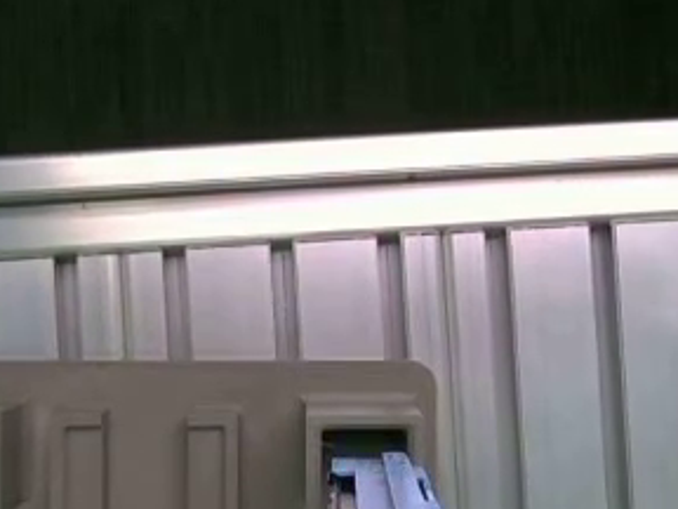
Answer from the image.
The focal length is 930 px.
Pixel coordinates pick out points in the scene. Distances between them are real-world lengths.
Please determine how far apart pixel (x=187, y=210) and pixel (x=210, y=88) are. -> 85.7 centimetres
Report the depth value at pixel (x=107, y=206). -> 34.2 centimetres
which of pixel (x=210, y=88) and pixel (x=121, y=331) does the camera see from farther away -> pixel (x=210, y=88)
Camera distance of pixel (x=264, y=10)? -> 117.8 centimetres
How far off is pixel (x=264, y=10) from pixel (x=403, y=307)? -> 90.0 centimetres
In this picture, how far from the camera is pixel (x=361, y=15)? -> 118.3 centimetres
